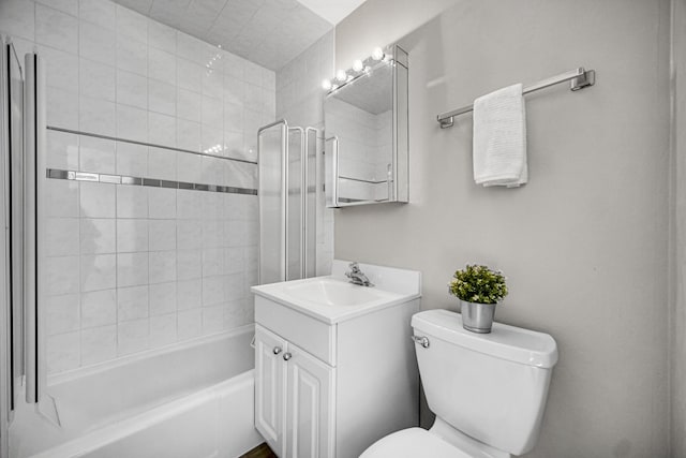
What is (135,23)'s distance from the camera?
72.7 inches

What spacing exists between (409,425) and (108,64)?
264cm

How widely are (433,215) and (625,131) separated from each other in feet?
2.26

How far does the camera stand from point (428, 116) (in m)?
1.38

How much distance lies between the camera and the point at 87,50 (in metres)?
1.69

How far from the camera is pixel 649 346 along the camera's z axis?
0.82 m

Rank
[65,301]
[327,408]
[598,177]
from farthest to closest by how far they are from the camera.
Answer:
[65,301] → [327,408] → [598,177]

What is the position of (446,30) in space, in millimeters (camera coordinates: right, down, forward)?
(473, -907, 1310)

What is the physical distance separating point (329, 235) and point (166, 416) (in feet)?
4.08

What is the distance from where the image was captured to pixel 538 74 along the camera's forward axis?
1030mm

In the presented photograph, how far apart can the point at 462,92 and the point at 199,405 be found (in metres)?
1.84

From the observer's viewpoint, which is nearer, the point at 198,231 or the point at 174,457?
the point at 174,457

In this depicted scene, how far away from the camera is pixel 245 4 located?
1.74 metres

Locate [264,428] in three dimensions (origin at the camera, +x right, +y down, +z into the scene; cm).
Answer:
(-40, 100, 144)

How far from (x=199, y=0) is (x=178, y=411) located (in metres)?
2.23

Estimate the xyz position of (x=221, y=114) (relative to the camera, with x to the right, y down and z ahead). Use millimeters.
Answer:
(-946, -892, 2227)

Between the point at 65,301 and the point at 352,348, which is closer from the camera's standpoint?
the point at 352,348

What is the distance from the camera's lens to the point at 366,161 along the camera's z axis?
158 cm

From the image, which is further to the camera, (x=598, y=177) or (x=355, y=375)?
(x=355, y=375)

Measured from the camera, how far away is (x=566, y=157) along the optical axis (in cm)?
96

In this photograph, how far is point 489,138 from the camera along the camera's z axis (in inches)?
40.9

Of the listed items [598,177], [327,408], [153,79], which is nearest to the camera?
[598,177]

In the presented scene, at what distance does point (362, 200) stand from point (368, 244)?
266 mm
